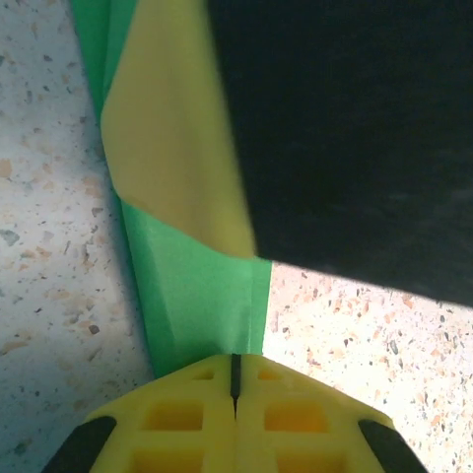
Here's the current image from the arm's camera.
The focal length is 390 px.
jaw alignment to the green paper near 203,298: Left: 0.8 centimetres; up: 1.9 centimetres
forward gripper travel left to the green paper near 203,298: 0.6 centimetres
